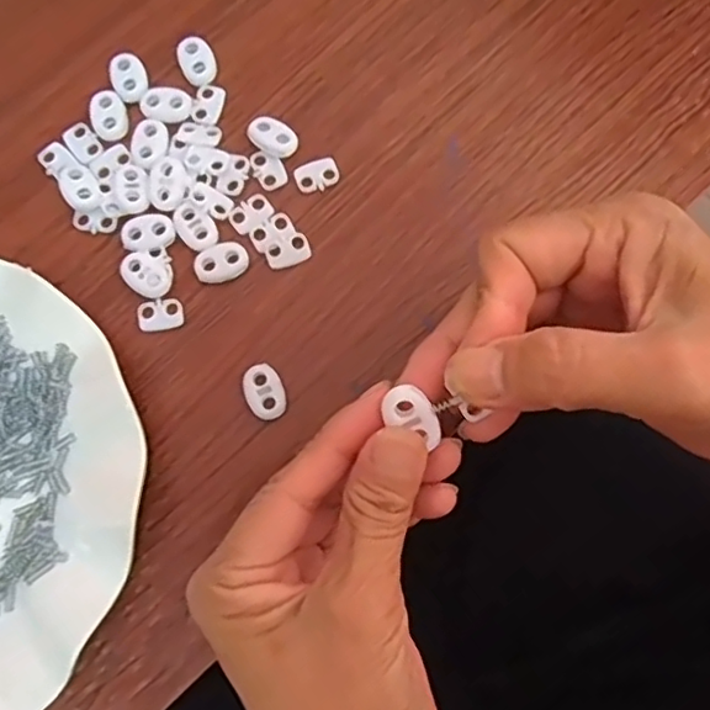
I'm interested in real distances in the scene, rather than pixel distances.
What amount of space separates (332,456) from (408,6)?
222 mm

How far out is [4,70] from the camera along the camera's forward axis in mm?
322

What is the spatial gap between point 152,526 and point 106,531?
0.80 inches

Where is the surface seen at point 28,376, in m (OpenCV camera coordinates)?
(-0.129, 0.009, 0.274)

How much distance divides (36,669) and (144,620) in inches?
1.60

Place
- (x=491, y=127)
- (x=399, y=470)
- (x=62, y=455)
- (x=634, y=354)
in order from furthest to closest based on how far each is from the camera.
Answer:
(x=491, y=127), (x=62, y=455), (x=399, y=470), (x=634, y=354)

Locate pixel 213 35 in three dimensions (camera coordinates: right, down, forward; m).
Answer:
(-0.065, -0.146, 0.316)

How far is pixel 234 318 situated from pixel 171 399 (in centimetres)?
4.2

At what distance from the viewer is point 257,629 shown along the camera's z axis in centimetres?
20.3

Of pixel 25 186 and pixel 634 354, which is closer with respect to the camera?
pixel 634 354

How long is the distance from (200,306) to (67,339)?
0.177 feet

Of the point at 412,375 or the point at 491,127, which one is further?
the point at 491,127

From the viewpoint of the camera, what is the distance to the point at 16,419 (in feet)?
0.903

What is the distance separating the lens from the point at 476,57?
1.038ft

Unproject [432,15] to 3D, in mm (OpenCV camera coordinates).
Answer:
(36, -157, 319)

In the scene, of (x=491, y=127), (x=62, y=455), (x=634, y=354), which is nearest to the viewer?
(x=634, y=354)

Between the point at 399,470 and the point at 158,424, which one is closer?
the point at 399,470

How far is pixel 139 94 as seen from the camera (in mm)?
307

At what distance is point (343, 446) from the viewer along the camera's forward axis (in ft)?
0.697

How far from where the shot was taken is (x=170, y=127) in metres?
0.305

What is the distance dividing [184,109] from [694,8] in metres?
0.236

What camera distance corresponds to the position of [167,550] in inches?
10.81

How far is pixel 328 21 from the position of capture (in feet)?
1.048
